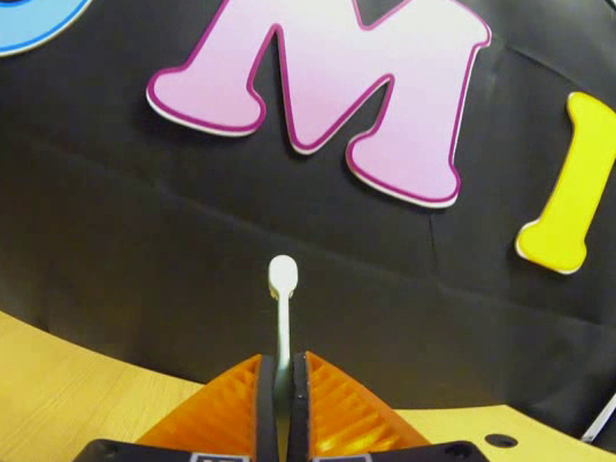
What's the camera's distance to the spot at (441, 144) in m? Just the number.
Answer:
0.385
How far from the camera would you say the spot at (577, 108) is in m? Just the number.
Answer:
0.427
Compute the depth of the spot at (231, 208) in camera coordinates. In m, please. Just the number.
Answer:
0.361
